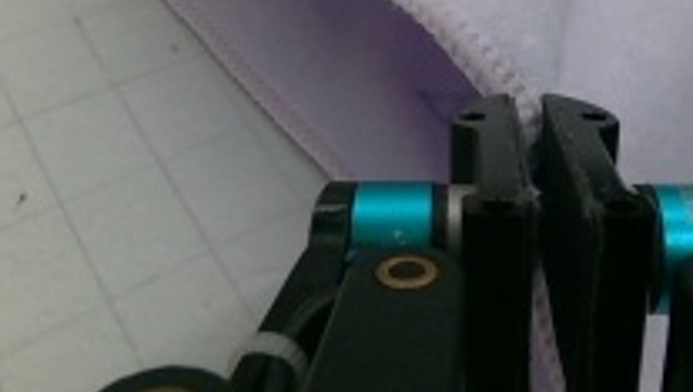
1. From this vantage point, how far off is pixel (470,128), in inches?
3.7 inches
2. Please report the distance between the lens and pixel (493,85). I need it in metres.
0.117 metres
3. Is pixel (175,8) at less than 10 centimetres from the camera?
no
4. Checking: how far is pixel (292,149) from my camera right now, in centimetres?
16.0 centimetres
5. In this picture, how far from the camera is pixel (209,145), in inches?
6.3 inches
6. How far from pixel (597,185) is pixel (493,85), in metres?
0.042 metres
